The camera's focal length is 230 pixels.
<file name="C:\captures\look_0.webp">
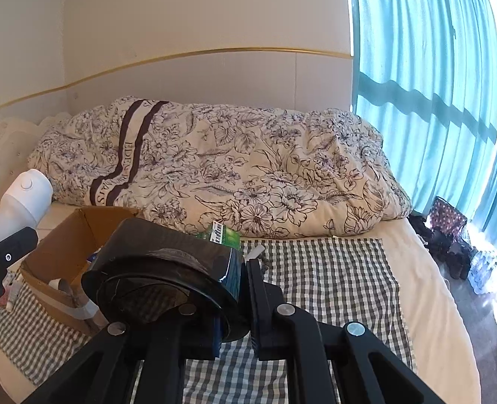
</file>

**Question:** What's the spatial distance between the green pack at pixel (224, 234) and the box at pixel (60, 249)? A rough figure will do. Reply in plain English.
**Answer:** Just about 430 mm.

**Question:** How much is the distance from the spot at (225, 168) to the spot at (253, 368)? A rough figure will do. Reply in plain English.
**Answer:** Roughly 601 mm in a straight line.

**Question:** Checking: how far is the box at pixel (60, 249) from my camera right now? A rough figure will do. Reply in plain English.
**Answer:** The depth is 429 mm.

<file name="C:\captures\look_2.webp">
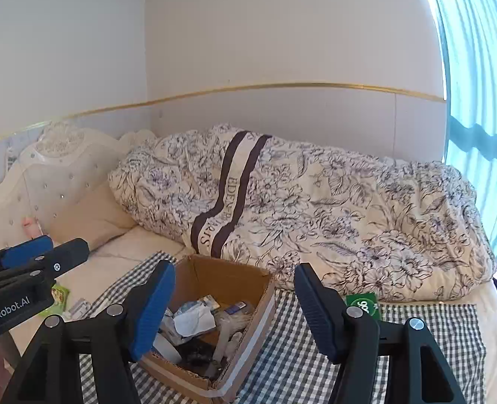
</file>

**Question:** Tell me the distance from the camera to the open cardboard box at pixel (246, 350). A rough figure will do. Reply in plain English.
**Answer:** Approximately 325 mm.

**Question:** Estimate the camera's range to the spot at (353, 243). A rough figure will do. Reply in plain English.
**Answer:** Estimated at 611 mm.

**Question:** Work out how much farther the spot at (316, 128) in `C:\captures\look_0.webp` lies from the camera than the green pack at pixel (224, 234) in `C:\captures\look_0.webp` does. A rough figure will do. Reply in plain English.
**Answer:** The gap is 260 mm.

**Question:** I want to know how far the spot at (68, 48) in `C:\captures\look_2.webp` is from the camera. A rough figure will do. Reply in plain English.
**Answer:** 901 mm.

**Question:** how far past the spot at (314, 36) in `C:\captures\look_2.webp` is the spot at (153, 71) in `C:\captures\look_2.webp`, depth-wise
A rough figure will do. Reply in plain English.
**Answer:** 498 mm, approximately.

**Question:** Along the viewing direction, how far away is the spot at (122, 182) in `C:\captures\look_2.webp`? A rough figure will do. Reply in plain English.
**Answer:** I'd estimate 920 mm.

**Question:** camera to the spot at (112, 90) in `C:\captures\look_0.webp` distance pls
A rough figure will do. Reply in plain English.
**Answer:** Estimated at 1266 mm.

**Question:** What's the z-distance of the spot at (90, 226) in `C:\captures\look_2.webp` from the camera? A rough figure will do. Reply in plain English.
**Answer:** 804 mm from the camera.

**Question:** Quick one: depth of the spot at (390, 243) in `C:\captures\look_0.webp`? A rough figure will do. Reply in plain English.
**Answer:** I'd estimate 566 mm.

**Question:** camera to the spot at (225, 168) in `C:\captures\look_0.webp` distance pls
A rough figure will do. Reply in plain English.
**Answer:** 763 mm from the camera.

